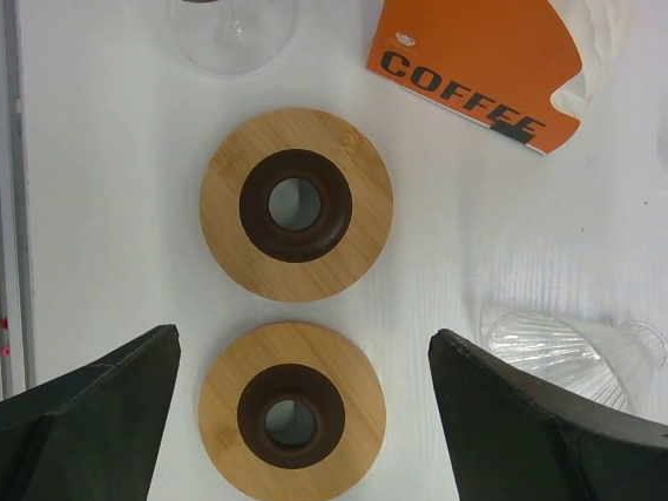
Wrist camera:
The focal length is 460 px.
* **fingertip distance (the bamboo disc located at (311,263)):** 5.5in
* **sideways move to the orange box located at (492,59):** right: 3.6in
